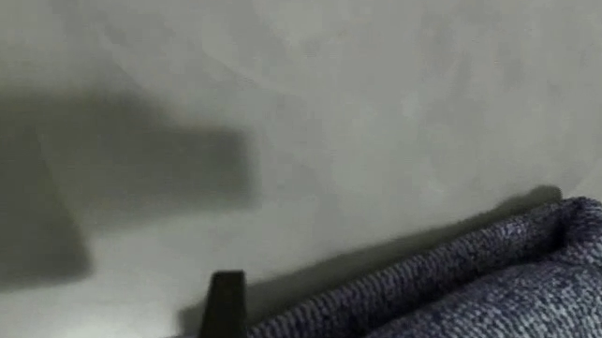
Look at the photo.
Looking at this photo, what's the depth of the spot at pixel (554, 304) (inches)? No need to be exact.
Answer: ~9 in
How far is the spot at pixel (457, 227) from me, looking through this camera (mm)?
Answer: ~282 mm
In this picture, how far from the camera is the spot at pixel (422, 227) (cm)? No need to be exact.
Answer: ~27 cm
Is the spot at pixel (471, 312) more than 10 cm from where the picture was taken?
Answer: yes
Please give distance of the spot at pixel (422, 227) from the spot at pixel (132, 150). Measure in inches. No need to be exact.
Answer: ~5 in
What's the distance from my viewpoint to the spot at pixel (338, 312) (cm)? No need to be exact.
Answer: ~22 cm
